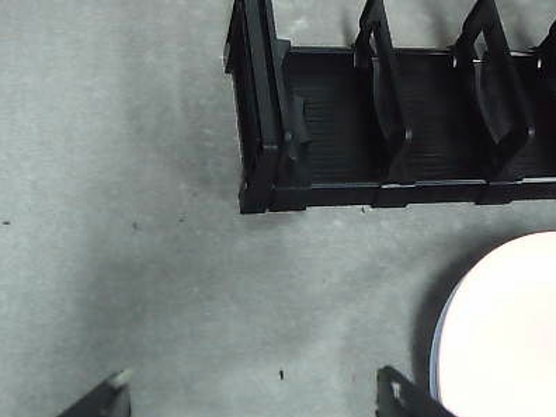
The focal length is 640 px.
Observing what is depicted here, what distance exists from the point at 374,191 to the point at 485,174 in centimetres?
7.6

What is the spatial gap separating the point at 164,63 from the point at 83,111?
0.215ft

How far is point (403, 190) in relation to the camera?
40.5cm

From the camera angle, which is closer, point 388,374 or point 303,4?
point 388,374

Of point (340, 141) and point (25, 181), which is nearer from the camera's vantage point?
point (25, 181)

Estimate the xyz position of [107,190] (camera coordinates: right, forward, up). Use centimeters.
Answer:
(-10.4, 38.6, 1.1)

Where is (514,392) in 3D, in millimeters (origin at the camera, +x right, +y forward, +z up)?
(140, 380, -109)

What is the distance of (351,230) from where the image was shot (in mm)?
407

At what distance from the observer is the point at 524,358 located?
39.0 centimetres

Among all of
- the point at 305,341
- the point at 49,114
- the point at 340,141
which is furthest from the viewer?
the point at 340,141

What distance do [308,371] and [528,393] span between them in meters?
0.134

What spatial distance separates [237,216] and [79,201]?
0.096m

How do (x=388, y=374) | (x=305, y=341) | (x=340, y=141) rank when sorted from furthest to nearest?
(x=340, y=141) > (x=305, y=341) > (x=388, y=374)

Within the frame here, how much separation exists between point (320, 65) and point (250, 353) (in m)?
0.205

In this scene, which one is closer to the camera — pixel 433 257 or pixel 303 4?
pixel 433 257

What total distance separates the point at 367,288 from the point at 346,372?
0.179 feet

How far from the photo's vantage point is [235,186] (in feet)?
1.327

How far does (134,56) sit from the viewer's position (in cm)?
43.0

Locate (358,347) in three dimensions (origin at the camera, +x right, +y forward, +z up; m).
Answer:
(0.048, 0.376, -0.082)

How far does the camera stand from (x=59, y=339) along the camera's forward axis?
34.3 centimetres

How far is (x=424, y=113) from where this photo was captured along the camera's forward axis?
0.441 metres

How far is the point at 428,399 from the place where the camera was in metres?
0.106

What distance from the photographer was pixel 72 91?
41.0cm
